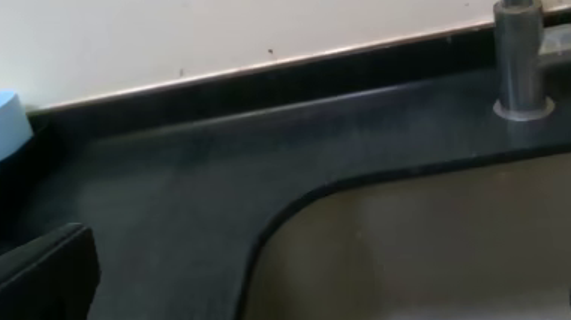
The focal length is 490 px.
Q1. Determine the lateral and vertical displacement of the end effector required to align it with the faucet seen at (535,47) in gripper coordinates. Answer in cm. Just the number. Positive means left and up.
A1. -14.8, -7.2

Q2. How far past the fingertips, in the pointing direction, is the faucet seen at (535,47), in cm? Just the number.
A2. 27.8

